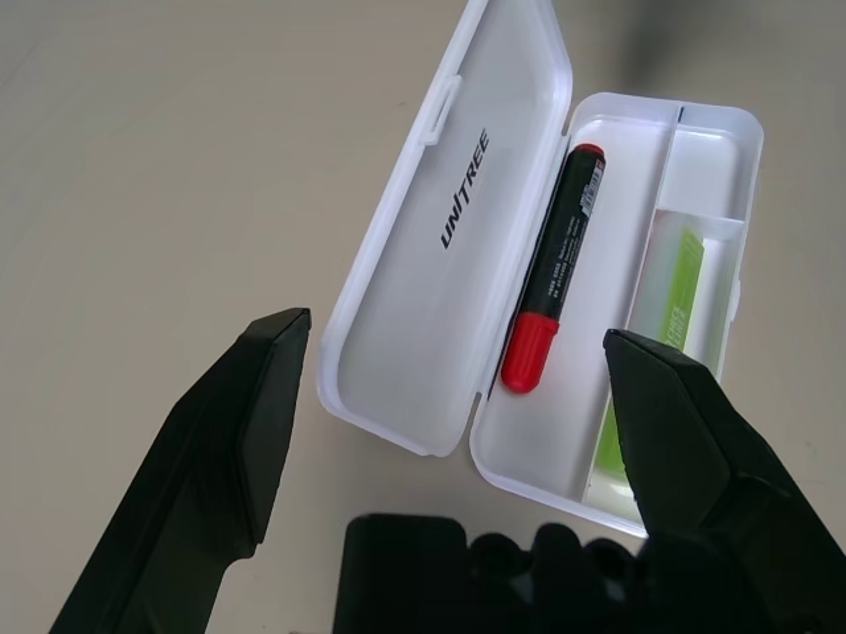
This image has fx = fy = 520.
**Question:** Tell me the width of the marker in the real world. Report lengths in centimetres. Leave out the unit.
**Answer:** 2

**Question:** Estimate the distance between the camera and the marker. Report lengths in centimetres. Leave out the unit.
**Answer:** 23

